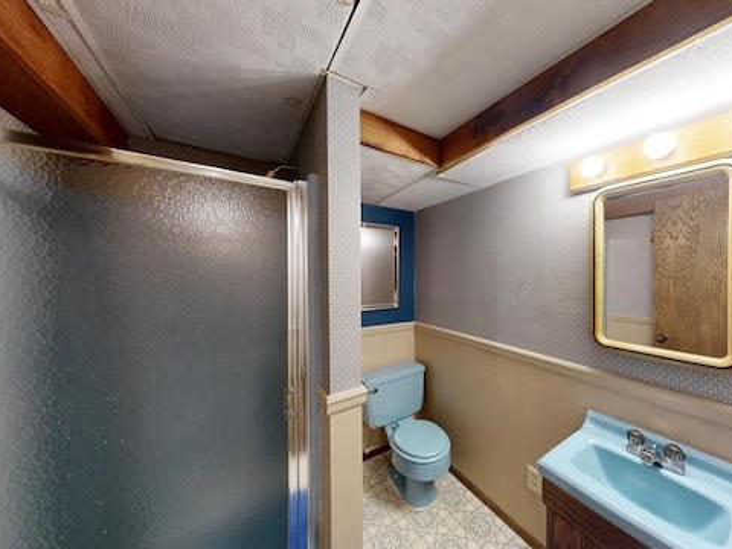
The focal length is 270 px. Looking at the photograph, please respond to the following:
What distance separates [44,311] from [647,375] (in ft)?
6.27

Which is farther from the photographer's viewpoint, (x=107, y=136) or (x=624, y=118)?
(x=107, y=136)

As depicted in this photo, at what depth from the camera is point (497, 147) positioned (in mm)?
1031

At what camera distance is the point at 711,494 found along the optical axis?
0.64m

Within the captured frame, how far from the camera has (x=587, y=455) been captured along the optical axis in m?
0.90

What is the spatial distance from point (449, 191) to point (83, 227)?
1563 mm

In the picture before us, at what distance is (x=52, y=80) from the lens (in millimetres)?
949

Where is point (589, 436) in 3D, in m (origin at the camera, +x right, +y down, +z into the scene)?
(0.93, 0.66, 0.95)

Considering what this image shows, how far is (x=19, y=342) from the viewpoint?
88cm

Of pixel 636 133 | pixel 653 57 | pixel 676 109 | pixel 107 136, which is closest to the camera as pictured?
pixel 653 57

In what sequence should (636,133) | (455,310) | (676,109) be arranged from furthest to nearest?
(455,310)
(636,133)
(676,109)

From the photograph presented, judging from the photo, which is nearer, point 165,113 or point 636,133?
point 636,133

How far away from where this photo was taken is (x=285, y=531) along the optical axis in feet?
3.81

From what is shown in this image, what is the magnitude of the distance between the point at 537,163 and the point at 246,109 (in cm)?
132

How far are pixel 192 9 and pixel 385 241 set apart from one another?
1533mm

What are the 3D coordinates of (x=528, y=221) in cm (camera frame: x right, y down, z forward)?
(88, -28, 127)

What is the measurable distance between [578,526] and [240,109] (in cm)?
194

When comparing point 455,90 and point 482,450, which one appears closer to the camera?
point 455,90

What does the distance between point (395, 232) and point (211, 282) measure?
1.39 metres

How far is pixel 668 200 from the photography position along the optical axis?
784mm

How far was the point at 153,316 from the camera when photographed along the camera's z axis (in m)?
1.01

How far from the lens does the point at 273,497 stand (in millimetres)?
1155

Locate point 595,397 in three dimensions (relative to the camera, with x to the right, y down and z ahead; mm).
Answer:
(1004, 526, 985)
